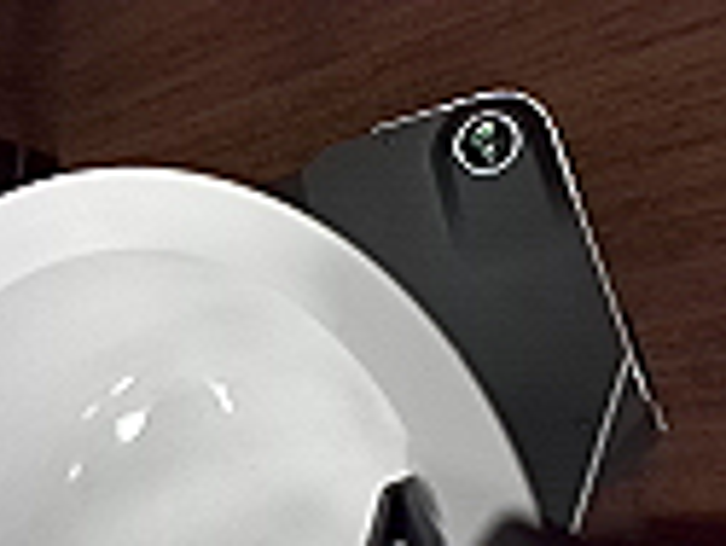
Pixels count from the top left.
[request] Compute the depth of the point at (x=322, y=374) in camera coordinates. I need it in inches. Roughly is fine.
[reply] 6 in
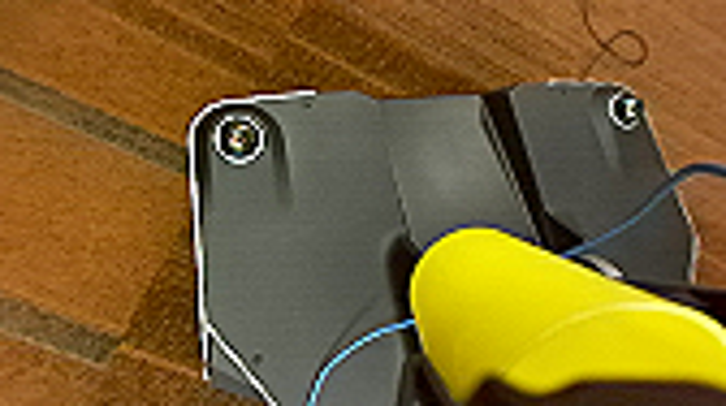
[request] Compute the depth of the point at (x=507, y=369) in camera coordinates. I need it in inches. Roughly is fine.
[reply] 5 in
